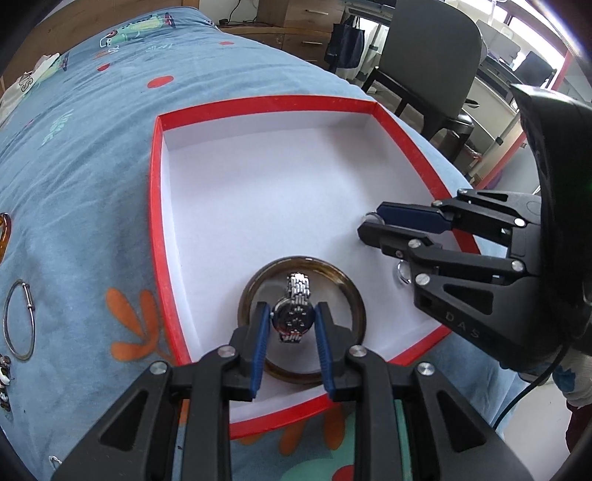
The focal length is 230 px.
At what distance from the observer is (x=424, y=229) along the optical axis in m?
0.14

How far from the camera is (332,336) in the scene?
86mm

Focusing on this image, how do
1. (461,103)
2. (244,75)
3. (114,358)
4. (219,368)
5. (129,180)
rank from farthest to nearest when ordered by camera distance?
(461,103) > (244,75) > (129,180) > (114,358) > (219,368)

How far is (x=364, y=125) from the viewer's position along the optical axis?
201 millimetres

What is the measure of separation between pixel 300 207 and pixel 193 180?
0.08 meters

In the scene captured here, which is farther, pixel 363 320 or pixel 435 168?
pixel 435 168

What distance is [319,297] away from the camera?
0.13 metres

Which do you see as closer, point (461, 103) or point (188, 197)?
point (188, 197)

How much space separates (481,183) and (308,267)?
59.43 inches

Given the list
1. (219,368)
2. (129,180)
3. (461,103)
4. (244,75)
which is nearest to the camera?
(219,368)

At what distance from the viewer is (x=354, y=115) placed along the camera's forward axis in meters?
0.19

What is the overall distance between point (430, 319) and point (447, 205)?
0.08 m

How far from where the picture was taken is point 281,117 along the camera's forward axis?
0.17 meters

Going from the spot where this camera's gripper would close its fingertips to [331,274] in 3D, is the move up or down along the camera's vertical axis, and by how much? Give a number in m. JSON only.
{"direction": "up", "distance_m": 0.019}

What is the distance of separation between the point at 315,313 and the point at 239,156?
5.24 inches

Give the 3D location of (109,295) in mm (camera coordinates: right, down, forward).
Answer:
(-113, 28, 104)

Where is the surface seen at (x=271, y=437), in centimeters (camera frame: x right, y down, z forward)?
(-1.2, 10.3, 9.2)

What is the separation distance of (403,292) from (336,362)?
0.10m

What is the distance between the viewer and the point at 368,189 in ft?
0.58

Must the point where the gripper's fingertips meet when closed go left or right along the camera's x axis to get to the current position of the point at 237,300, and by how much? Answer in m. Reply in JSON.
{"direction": "left", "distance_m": 0.031}

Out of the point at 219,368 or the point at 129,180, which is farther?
the point at 129,180

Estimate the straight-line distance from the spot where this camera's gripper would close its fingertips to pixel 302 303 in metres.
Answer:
0.02

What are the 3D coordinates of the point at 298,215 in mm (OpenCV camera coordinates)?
(4, -23, 156)

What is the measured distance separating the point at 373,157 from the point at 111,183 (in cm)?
23.6

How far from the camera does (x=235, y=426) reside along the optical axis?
7.5 centimetres

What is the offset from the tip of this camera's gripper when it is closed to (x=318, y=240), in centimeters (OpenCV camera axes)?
(1.7, -4.0, 1.9)

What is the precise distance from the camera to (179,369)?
0.07 metres
